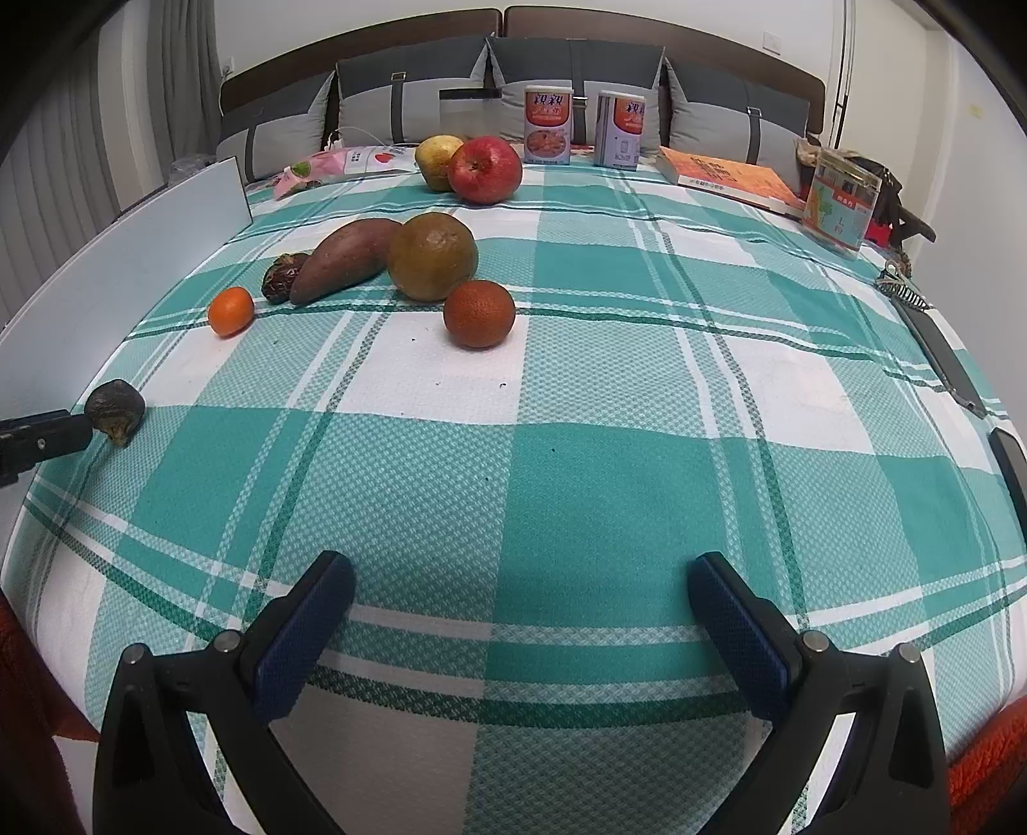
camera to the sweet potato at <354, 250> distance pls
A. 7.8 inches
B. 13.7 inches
A
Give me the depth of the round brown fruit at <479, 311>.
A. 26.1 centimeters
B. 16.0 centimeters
B
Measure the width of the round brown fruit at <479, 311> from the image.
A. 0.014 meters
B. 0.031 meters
B
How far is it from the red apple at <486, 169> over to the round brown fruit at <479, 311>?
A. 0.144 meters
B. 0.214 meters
B
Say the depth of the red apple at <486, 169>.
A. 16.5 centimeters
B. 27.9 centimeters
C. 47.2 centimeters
B
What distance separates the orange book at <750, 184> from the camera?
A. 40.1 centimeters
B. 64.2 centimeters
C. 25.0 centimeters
A
